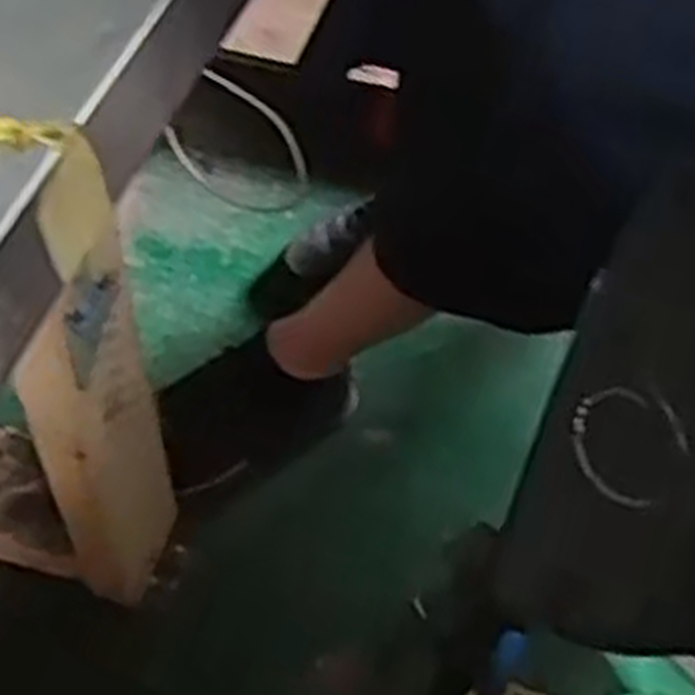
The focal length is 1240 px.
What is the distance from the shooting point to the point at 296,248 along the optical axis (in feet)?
4.24

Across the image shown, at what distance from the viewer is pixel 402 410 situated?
122.3cm

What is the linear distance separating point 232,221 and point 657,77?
1.985ft

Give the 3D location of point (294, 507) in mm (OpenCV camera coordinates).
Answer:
(-49, 146, 1150)

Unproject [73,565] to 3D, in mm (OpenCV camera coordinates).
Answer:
(-229, 181, 1047)

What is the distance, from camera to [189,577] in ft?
3.62

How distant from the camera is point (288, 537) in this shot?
3.725ft

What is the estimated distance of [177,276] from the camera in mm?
1337

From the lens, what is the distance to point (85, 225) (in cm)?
48.9

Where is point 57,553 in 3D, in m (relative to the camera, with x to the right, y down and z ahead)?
(-0.243, 0.171, 1.048)

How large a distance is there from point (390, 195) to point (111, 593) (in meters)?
0.57

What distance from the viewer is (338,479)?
3.858 ft

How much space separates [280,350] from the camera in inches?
43.22

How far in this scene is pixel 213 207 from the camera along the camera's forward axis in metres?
1.37
